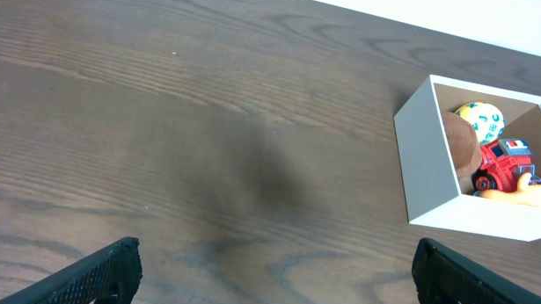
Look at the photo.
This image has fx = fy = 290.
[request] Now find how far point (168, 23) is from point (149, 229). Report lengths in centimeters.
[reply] 37 cm
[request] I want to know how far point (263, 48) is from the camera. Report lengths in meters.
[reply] 0.52 m
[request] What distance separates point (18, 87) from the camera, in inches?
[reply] 16 in
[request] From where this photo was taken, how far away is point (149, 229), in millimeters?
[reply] 334 mm
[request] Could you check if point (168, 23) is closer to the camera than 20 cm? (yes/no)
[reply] no
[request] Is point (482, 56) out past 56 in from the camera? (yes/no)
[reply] no
